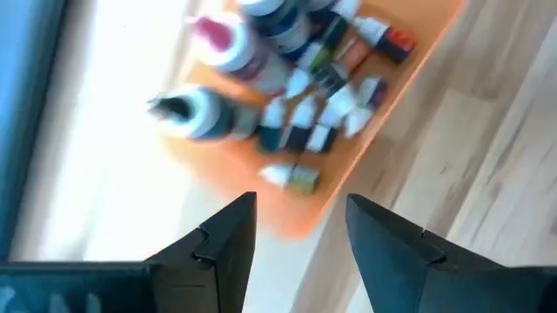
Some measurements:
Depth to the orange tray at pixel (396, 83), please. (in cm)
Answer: Approximately 21.2 cm.
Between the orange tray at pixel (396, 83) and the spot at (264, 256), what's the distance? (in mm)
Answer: ~178 mm
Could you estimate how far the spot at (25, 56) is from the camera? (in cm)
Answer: Estimated at 27.5 cm.
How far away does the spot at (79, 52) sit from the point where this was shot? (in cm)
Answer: Maybe 27.7 cm.
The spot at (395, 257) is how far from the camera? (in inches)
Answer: Depth: 2.8 in.
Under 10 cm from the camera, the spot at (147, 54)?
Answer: nope
